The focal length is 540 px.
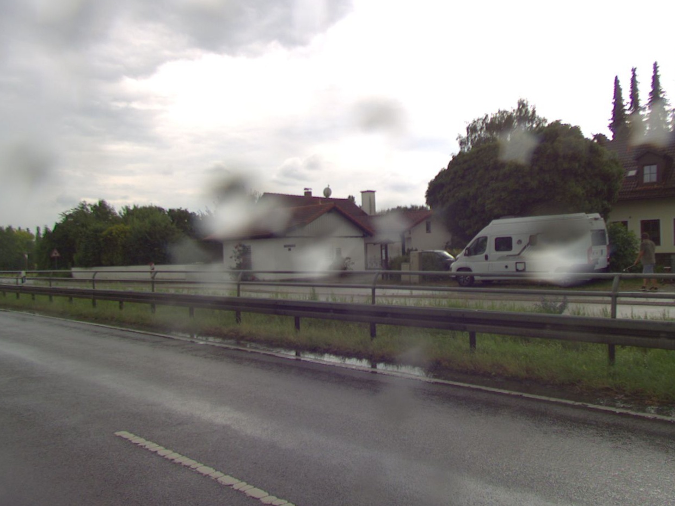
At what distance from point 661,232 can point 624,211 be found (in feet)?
24.8

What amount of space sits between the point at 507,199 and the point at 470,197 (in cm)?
212

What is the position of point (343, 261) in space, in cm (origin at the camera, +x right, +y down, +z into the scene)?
(40, 53, 3555)

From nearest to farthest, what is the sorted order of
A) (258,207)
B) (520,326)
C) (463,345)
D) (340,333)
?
(520,326) → (463,345) → (340,333) → (258,207)

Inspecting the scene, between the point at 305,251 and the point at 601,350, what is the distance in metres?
26.9

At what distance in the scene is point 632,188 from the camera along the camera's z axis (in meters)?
29.4

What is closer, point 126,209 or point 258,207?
point 258,207

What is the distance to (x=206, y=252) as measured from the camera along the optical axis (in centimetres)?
4207

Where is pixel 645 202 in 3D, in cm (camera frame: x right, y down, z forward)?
(1689, -267, 2904)

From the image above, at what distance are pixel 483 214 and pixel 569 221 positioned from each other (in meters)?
5.51

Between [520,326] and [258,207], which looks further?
[258,207]

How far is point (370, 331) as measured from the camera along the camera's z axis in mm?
10813

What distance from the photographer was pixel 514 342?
8.47m

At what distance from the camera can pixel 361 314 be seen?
907 cm

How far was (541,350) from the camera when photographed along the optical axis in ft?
23.8

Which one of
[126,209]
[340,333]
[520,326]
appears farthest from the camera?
[126,209]

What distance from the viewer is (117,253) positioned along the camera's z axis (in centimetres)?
4187

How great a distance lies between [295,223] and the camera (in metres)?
33.8

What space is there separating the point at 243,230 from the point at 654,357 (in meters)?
32.2

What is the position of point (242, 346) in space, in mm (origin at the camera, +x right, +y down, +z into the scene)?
(-1897, 1839, 11038)

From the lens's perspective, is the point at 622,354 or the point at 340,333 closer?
the point at 622,354

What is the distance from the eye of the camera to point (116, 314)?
14.9m

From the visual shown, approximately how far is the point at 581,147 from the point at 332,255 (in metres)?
17.6
